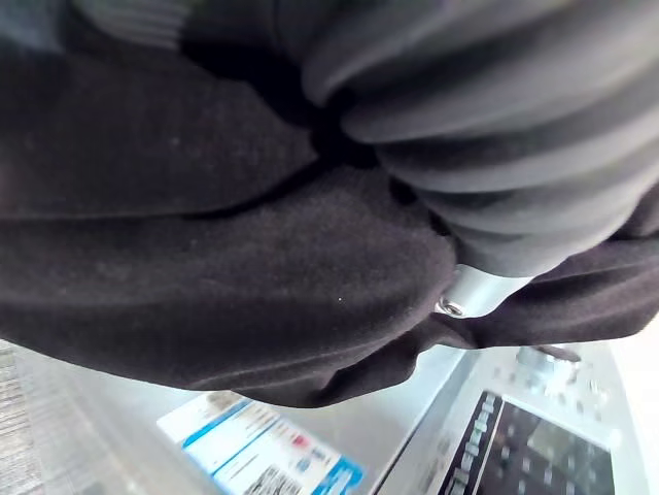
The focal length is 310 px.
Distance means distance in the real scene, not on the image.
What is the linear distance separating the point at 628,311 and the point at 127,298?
0.174 m

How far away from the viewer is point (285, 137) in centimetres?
6.8

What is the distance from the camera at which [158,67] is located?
0.199ft

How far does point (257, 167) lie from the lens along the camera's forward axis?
0.069 meters

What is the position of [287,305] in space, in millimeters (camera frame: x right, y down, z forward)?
(-14, 14, 84)

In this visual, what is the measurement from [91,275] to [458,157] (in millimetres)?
81

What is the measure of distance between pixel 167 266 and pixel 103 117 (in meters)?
0.032

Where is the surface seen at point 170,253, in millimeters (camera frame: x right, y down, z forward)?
(-38, -1, 71)

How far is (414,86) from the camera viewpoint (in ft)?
0.172

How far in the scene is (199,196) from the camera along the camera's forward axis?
7.0cm

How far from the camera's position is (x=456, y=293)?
9.4 centimetres

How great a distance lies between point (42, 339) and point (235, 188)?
0.063m

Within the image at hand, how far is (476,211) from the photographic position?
6.6 cm

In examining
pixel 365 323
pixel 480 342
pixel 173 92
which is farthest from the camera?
pixel 480 342

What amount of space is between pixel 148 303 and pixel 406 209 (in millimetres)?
68

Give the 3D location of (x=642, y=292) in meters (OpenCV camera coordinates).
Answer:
(0.115, 0.014, 0.116)

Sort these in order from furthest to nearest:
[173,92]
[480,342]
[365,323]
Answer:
[480,342], [365,323], [173,92]

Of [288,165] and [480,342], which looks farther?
[480,342]

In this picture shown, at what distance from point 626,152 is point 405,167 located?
0.037 meters

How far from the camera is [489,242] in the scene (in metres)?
0.074

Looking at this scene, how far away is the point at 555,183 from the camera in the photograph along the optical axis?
0.057 metres

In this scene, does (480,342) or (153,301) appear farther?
(480,342)
